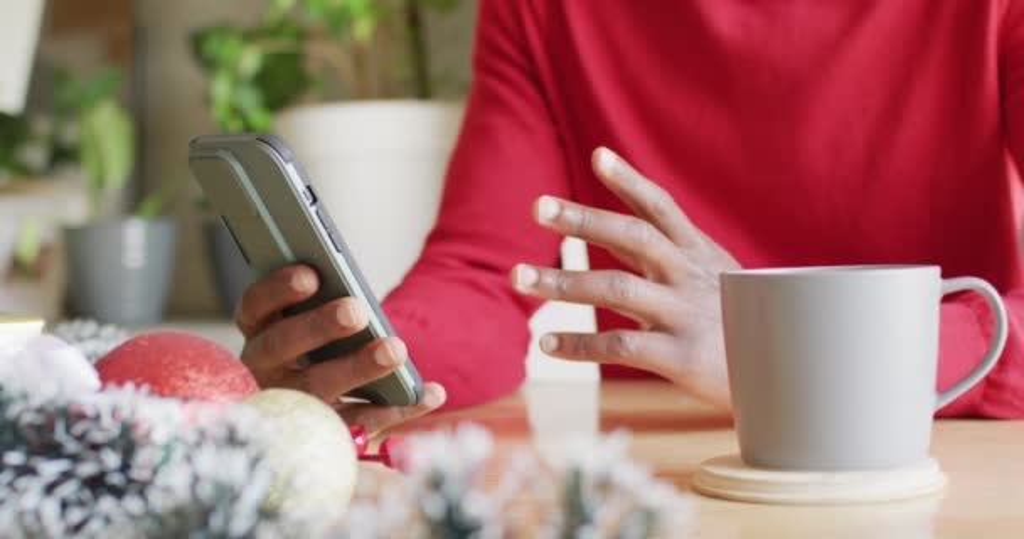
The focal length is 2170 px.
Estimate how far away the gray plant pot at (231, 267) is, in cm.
317.2
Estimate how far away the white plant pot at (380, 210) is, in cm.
275.9
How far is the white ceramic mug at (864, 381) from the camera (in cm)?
87.0
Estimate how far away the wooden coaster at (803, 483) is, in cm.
85.5
